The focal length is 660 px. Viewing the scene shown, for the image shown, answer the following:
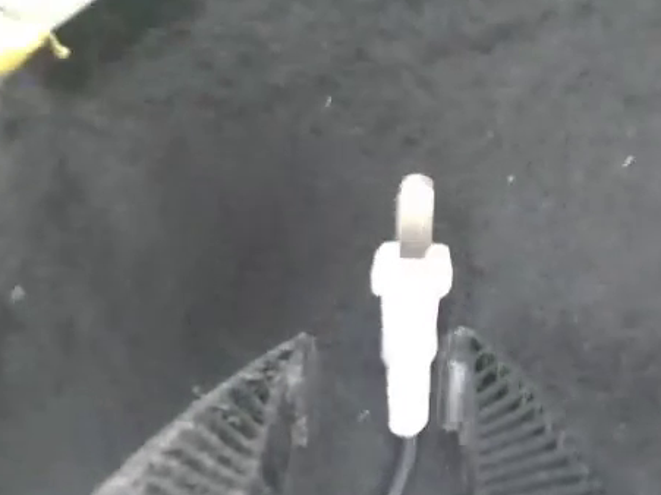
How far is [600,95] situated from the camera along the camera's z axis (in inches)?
5.45

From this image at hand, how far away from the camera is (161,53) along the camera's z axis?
0.466 ft

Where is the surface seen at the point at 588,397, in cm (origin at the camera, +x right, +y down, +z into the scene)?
(5.7, 3.3, 14.4)

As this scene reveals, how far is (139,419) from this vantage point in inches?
5.91

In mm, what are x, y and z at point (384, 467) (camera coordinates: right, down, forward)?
(12, 50, 148)

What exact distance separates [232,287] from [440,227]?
0.154 ft

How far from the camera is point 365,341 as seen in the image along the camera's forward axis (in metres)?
0.146

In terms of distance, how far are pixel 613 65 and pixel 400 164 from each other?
0.160 ft

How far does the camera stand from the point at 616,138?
0.456 ft

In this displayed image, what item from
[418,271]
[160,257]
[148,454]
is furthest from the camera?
[160,257]

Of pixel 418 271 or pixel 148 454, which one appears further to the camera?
pixel 418 271

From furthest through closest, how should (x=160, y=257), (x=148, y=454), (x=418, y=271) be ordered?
1. (x=160, y=257)
2. (x=418, y=271)
3. (x=148, y=454)

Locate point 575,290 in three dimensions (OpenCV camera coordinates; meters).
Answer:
(0.053, 0.009, 0.142)

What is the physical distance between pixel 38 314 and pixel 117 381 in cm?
2.2

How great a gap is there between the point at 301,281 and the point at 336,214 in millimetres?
17

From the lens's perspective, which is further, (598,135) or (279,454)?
(598,135)

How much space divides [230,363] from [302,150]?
4.9cm

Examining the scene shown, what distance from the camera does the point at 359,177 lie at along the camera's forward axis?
0.143 meters

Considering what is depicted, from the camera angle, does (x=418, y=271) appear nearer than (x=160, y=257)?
Yes

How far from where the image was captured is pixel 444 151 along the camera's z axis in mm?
141

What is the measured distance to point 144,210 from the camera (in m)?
0.146

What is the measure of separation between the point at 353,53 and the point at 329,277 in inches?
1.87

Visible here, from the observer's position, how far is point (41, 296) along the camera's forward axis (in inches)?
5.85
